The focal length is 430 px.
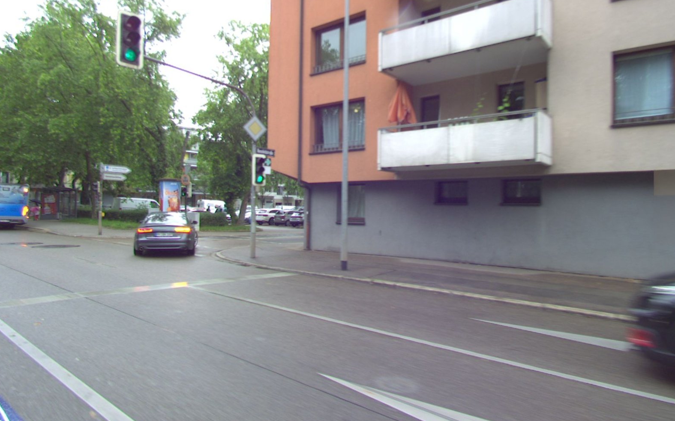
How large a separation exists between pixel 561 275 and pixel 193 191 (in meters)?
20.5

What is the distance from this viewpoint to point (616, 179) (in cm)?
970

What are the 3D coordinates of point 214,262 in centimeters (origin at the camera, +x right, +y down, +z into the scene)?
(-371, 153, 1291)

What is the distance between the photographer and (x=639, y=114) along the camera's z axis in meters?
9.38

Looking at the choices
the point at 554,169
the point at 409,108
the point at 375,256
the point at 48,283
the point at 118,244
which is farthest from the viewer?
the point at 118,244

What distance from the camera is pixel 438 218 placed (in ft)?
40.6

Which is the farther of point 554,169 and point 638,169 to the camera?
point 554,169

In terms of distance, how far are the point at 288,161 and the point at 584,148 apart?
31.2ft

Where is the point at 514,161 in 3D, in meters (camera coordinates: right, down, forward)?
(4.21, -1.13, 10.13)

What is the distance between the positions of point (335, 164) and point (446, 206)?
400 cm

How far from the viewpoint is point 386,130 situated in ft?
40.2

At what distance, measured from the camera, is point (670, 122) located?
345 inches

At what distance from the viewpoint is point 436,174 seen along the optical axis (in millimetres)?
11974

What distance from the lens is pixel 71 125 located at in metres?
27.4

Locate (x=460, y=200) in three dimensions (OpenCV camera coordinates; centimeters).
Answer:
(353, -29, 1227)

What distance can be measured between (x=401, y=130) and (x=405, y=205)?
223 cm

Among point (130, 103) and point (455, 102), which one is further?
point (130, 103)

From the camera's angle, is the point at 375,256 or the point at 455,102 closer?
the point at 455,102

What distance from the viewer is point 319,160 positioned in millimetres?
14675

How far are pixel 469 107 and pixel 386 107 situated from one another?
2451 mm

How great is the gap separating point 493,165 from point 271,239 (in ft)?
53.0

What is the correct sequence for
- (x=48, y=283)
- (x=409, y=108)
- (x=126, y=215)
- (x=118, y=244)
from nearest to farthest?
(x=48, y=283), (x=409, y=108), (x=118, y=244), (x=126, y=215)

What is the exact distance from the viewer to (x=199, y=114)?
104ft
